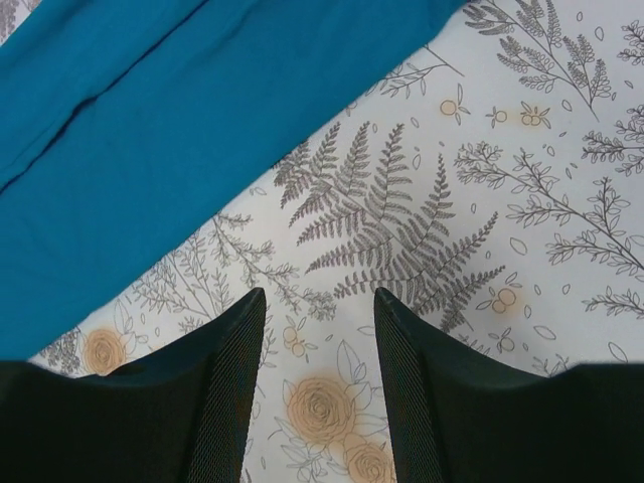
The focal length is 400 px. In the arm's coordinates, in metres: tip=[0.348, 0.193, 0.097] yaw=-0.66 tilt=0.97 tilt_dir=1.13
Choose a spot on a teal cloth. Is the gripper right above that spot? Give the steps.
Teal cloth: at (151, 108)
Where the gripper would land: (365, 288)
Error right in the picture ≈ -0.151 m
Error up in the picture ≈ 0.125 m
Picture right, in the arm's axes = (cos(yaw), sin(yaw)) = (cos(-0.66), sin(-0.66)) = (0.790, -0.613)
Picture up, in the arm's axes = (-sin(yaw), cos(yaw)) = (0.613, 0.790)
Move = error right * picture right + error up * picture up = -0.151 * (0.790, -0.613) + 0.125 * (0.613, 0.790) = (-0.043, 0.191) m
New position = tip + move = (0.348, 0.193) + (-0.043, 0.191) = (0.305, 0.384) m
Length of the move = sqrt((-0.043)^2 + 0.191^2) = 0.196 m
Lined up (within 0.02 m)? 0.196 >= 0.02, so no
